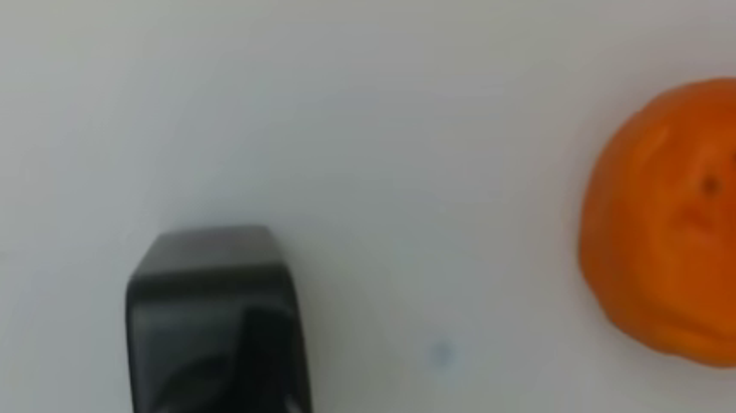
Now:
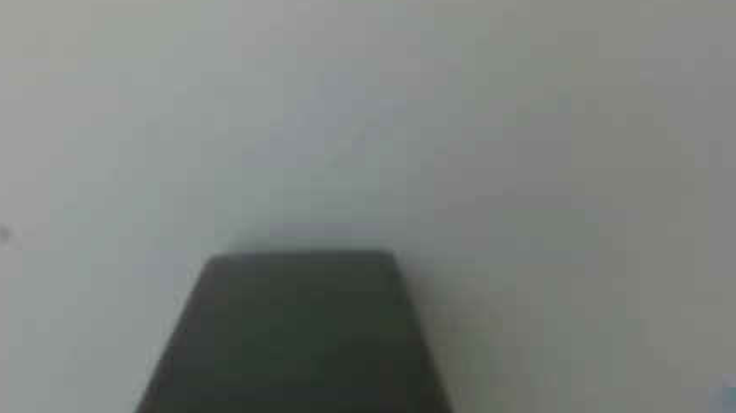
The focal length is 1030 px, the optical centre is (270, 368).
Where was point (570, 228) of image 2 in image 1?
[335, 245]
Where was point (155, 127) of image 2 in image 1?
[84, 187]
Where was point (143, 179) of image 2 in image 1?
[76, 219]
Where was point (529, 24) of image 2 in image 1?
[302, 127]
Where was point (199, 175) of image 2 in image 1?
[112, 216]
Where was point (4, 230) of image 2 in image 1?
out of view
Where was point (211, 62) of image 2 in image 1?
[118, 148]
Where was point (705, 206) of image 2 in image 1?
[410, 230]
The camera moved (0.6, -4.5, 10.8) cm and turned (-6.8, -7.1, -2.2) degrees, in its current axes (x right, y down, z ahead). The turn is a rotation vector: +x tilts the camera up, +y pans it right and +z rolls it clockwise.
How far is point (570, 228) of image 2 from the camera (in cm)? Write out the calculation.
Same point in image 1: (335, 245)
Lens distortion: small
Without the rotation = (335, 245) rotated by (6.8, 7.1, 2.2) degrees = (475, 121)
Parallax in y = 121 - 228 = -107 px
Pixels from centre = 121 - 368 = -247 px
Depth = (focal length × move down - pixels from centre × move ahead) / parallax = (1030 × (-4.5) - (-247) × 10.8) / (-107) = (-4635 - (-2667.6)) / (-107) = -1967.4 / (-107) = 18.4 cm
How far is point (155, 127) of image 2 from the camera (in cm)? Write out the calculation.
Same point in image 1: (84, 187)
Lens distortion: small
Without the rotation = (84, 187) rotated by (6.8, 7.1, 2.2) degrees = (220, 56)
Parallax in y = 56 - 127 = -71 px
Pixels from centre = 56 - 368 = -312 px
Depth = (focal length × move down - pixels from centre × move ahead) / parallax = (1030 × (-4.5) - (-312) × 10.8) / (-71) = (-4635 - (-3369.6)) / (-71) = -1265.4 / (-71) = 17.8 cm
